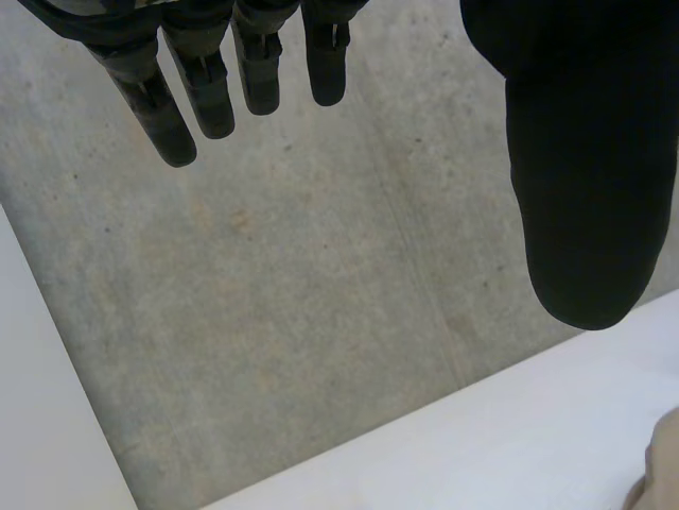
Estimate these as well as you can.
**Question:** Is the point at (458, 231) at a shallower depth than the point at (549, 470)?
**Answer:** No

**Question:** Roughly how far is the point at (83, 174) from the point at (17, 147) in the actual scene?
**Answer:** My estimate is 10.2 cm.

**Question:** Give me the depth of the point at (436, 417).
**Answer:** About 66.5 cm.

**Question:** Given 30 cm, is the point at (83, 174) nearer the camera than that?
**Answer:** No

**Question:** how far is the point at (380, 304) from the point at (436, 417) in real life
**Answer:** Around 20.0 cm, point to point.

